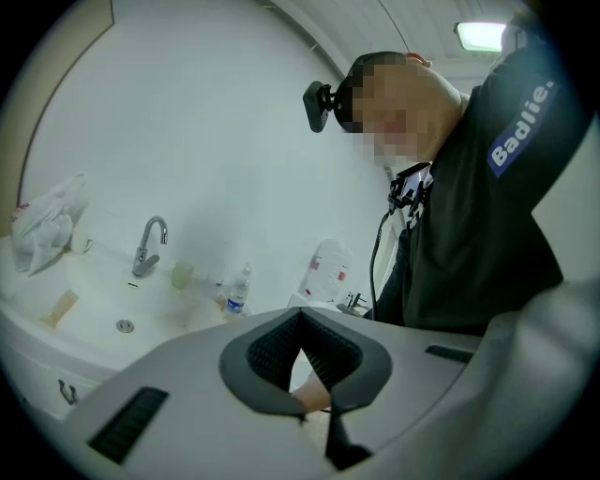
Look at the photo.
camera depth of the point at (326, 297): 0.97 meters
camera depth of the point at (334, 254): 0.97 meters
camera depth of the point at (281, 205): 0.82 meters
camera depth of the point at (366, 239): 1.66 meters
